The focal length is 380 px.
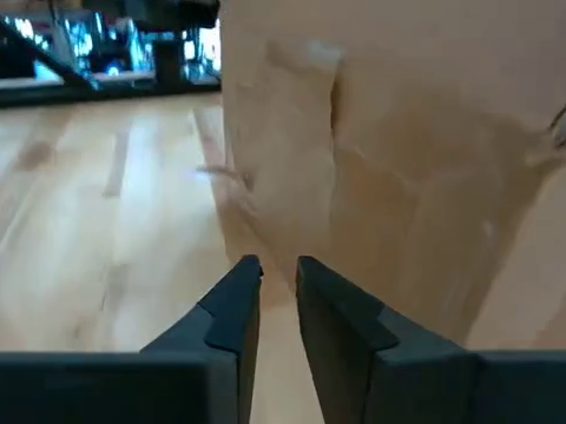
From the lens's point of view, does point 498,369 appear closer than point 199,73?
Yes

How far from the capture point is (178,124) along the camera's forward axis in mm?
467

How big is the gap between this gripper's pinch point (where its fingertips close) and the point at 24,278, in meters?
0.215

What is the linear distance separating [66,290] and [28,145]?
253 mm

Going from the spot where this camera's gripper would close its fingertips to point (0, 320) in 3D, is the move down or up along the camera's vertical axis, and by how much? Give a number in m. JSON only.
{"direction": "down", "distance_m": 0.045}

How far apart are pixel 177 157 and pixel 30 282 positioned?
0.197 metres

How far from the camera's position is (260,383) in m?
0.194

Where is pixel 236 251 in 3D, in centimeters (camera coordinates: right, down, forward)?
(-3.5, 2.9, 27.8)

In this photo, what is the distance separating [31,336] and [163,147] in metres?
0.251

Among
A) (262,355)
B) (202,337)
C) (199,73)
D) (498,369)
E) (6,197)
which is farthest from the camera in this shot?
(199,73)

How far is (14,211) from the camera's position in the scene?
0.966ft

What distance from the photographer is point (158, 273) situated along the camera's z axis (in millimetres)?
251

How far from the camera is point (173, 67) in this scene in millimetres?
588

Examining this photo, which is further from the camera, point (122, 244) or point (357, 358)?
point (122, 244)

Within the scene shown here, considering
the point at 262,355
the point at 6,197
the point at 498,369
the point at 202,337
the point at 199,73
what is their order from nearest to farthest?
the point at 498,369, the point at 202,337, the point at 262,355, the point at 6,197, the point at 199,73

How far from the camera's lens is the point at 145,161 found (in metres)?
0.381

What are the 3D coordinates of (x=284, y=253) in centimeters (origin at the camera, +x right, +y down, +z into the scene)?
(0.1, 2.8, 25.9)

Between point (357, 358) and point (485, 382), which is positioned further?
point (357, 358)

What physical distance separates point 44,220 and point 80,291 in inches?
3.66

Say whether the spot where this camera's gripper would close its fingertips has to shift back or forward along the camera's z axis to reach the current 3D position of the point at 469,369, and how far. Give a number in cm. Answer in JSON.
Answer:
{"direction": "back", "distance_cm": 7.2}

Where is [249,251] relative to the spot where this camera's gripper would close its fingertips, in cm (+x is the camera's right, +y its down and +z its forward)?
(-2.7, 1.0, 17.1)

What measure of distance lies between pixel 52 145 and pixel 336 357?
43.4cm

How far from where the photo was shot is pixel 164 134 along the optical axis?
17.33 inches

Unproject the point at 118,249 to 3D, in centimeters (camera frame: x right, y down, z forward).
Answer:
(-11.9, 2.7, 26.7)

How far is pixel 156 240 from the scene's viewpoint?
27.8 cm

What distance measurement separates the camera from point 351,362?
0.066 metres
